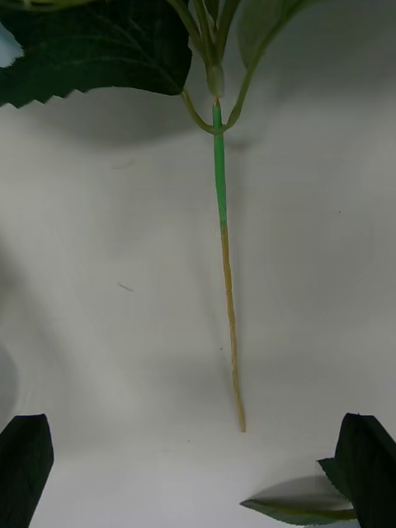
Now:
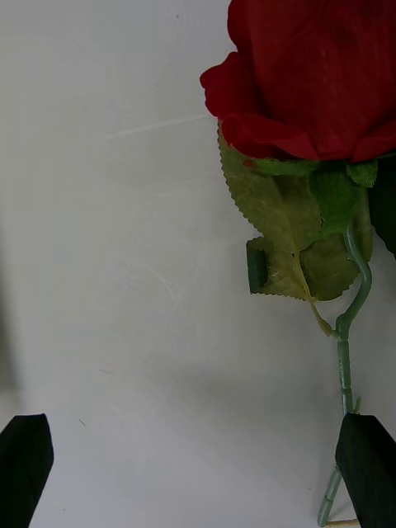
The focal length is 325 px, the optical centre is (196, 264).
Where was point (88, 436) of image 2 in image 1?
[150, 309]
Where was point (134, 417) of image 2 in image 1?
[201, 229]
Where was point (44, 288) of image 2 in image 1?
out of view
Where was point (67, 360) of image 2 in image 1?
[62, 179]
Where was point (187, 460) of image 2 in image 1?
[309, 264]
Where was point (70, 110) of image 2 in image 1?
out of view
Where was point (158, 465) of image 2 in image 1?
[269, 300]
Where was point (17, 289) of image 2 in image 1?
out of view
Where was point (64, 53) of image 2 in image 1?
out of view
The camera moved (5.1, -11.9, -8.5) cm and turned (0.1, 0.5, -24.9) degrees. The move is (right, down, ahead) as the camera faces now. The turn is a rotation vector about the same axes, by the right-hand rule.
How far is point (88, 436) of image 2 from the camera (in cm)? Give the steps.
In image 1: (150, 309)
Lens distortion: small
Corrected for the turn = (150, 309) rotated by (-0.1, -0.5, 24.9) degrees = (132, 285)
Shift in y = 285 − 436 = -151 px
Pixels from centre = 285 − 264 = 21 px
Depth = (focal length × move down − pixels from centre × move ahead) ÷ shift = (325 × (-11.9) − 21 × (-8.5)) ÷ (-151) = (-3867.5 − (-178.5)) ÷ (-151) = -3689 ÷ (-151) = 24.4 cm
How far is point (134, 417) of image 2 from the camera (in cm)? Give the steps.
In image 1: (201, 229)
Lens distortion: small
Corrected for the turn = (201, 229) rotated by (-0.1, -0.5, 24.9) degrees = (212, 234)
Shift in y = 234 − 417 = -183 px
Pixels from centre = 234 − 264 = -30 px
Depth = (focal length × move down − pixels from centre × move ahead) ÷ shift = (325 × (-11.9) − (-30) × (-8.5)) ÷ (-183) = (-3867.5 − 255) ÷ (-183) = -4122.5 ÷ (-183) = 22.5 cm
